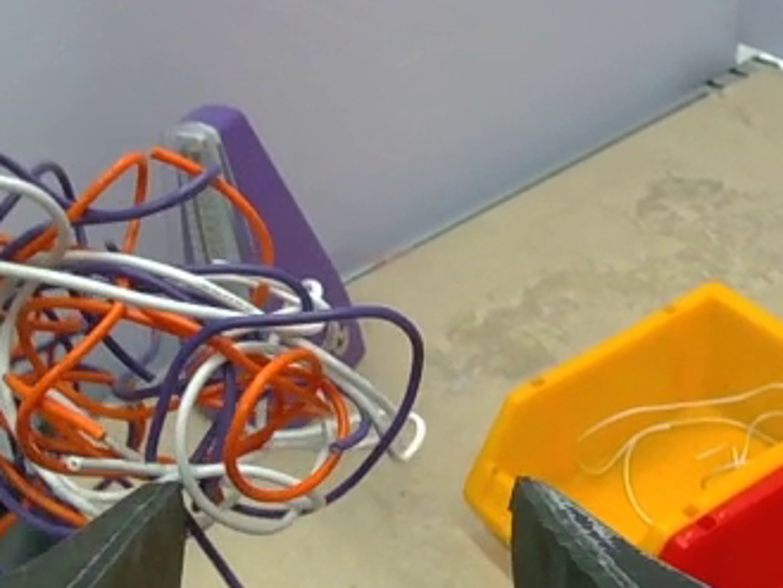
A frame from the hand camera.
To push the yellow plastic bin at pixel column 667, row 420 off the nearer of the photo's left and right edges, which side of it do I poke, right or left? left
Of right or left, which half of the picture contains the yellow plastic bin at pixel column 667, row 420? right
